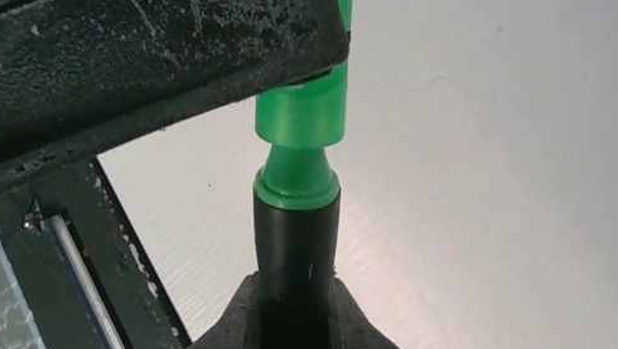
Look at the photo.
Question: Am I right that point (52, 35) is closer to the camera than point (597, 185), or not?
Answer: yes

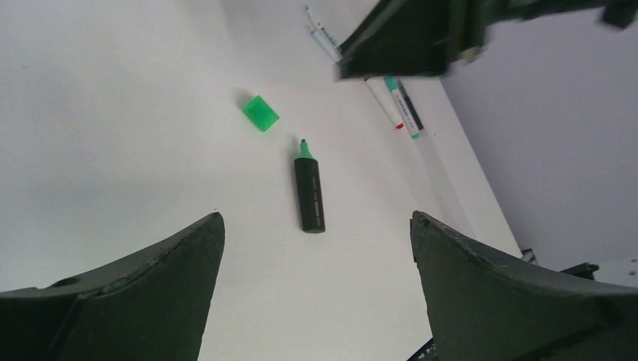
Question: Am I right that point (290, 189) is closer to the camera than point (109, 183), or not?
Answer: no

